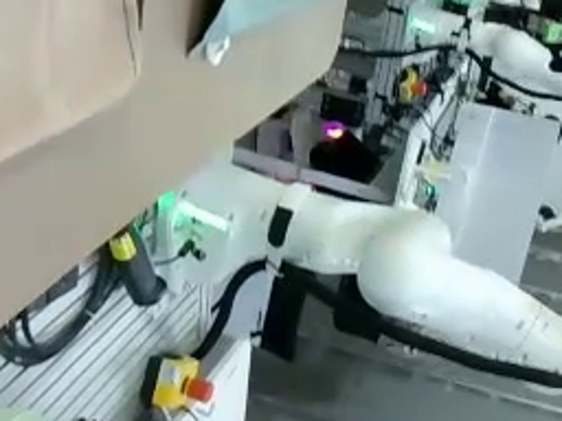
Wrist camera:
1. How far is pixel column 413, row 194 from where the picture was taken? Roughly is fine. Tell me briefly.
Approximately 9 ft.
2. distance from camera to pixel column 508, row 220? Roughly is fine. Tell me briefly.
9 ft.
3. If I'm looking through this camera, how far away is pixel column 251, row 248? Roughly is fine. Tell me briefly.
Estimated at 4 ft.
